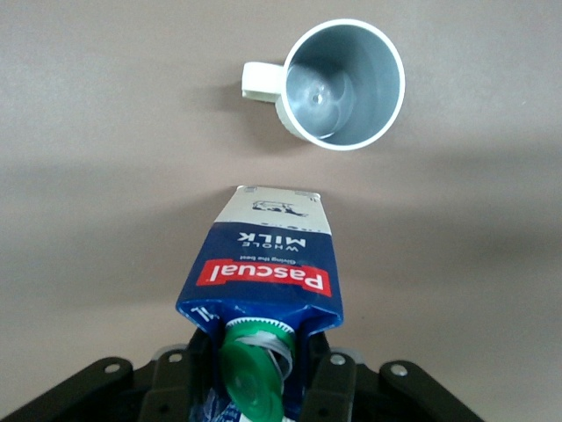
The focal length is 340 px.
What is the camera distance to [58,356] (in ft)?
1.150

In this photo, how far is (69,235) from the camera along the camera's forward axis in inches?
12.60

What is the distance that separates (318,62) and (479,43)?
15.2 cm

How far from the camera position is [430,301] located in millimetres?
372

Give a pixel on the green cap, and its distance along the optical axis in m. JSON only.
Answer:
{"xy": [254, 379], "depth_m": 0.126}

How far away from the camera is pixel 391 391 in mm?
102

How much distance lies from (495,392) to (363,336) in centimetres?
19.4

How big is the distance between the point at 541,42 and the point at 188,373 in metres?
0.403

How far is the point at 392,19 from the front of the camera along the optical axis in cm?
30.0

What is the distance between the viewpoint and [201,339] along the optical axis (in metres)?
0.133

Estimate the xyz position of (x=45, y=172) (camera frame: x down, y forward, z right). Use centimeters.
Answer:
(-3.8, 30.4, -21.5)

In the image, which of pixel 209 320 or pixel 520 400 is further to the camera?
pixel 520 400

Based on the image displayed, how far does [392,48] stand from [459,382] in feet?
1.271

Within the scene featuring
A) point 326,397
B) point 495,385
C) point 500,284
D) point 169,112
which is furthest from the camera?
point 495,385

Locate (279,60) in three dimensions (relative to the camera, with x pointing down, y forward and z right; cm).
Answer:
(-13.6, 29.9, -0.4)

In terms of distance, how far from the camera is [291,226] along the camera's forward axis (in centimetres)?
20.3

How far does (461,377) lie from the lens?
1.320ft

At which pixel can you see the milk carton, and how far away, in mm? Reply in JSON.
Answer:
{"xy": [262, 272], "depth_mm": 153}

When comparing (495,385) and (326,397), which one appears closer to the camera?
(326,397)
